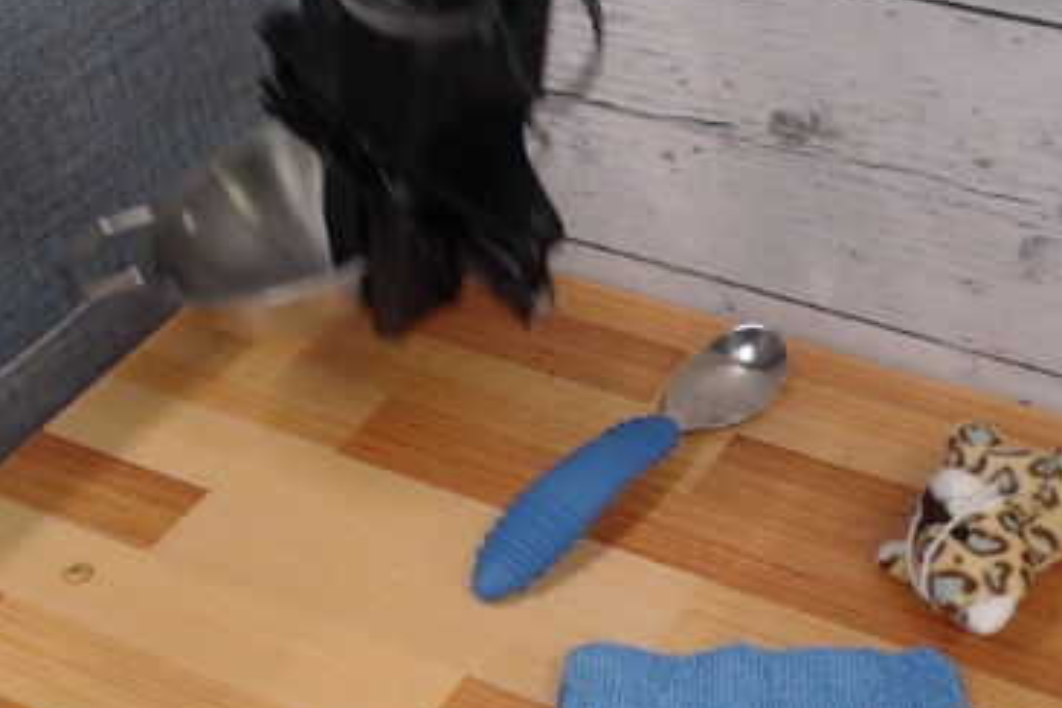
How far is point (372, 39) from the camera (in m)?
0.413
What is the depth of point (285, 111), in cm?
47.2
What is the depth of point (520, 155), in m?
0.443
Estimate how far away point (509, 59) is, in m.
0.433
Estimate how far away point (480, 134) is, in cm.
44.5
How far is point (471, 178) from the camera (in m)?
0.436
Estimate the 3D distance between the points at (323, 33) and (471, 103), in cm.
5.3
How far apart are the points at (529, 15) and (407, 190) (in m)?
0.057
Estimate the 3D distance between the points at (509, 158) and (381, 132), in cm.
3.2
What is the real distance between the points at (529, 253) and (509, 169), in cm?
2.2
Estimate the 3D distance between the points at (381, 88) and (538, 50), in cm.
4.3
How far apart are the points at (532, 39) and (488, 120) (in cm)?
2.3
